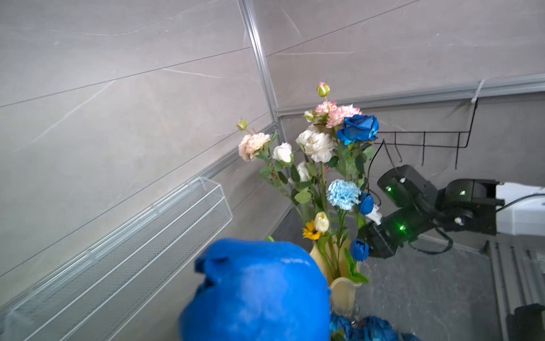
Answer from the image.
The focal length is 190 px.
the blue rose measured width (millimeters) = 52
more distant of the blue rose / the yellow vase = yellow vase
